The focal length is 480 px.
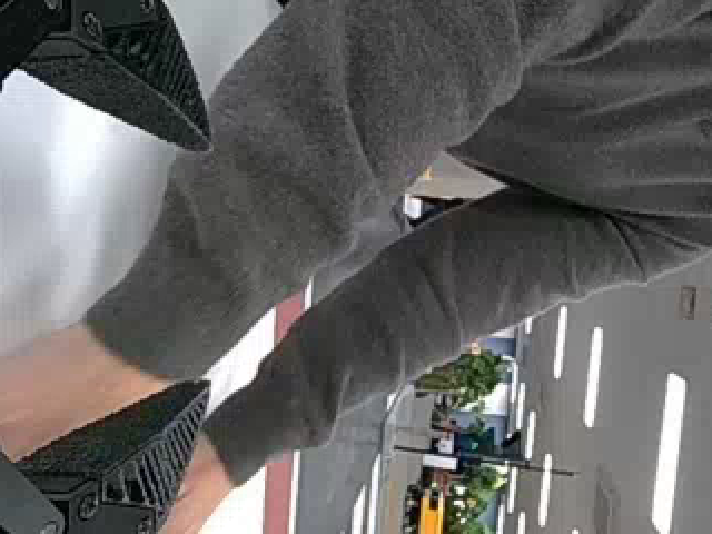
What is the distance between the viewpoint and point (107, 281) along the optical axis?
30.3 cm

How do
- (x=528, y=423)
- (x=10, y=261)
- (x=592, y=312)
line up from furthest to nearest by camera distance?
(x=528, y=423) → (x=592, y=312) → (x=10, y=261)

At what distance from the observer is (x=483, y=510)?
368.09 inches

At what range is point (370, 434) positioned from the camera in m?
5.73

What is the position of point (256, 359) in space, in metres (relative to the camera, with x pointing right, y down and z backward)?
(-0.101, 0.095, -0.510)

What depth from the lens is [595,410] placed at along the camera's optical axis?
5.80 m

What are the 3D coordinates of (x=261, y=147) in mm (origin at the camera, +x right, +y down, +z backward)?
(-54, -69, -284)

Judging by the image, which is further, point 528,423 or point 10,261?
point 528,423

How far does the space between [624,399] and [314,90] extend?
5.56 meters

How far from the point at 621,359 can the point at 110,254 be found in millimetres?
5665

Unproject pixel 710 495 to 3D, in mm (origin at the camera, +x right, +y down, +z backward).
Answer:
(2336, 1505, -2950)

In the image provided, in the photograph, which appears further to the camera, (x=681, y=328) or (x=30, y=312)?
(x=681, y=328)

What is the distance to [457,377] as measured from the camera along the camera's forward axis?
865.3 centimetres

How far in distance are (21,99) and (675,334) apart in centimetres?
449.9

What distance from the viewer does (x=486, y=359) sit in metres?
8.82

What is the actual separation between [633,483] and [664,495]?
0.81 metres

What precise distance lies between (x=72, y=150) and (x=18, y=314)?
0.09 meters

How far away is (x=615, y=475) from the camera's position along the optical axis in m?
4.86

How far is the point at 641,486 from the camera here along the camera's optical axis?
4.13 meters

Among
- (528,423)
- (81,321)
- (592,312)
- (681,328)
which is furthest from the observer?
(528,423)

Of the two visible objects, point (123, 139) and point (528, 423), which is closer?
point (123, 139)

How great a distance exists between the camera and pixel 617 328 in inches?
205.73

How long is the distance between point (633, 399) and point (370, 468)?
122.70 inches
